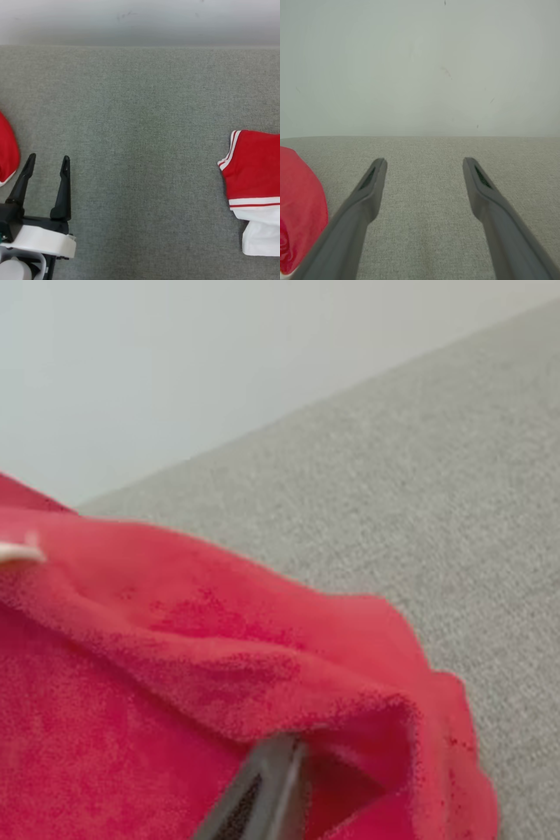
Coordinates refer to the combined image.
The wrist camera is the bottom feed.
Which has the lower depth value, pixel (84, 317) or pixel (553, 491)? pixel (553, 491)
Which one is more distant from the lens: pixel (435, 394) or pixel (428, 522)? pixel (435, 394)
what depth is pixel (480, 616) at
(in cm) 20.1 cm
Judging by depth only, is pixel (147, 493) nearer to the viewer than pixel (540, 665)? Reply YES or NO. NO
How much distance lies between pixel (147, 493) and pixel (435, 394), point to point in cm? 12.0 cm
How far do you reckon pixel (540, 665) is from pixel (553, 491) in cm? 7.3 cm
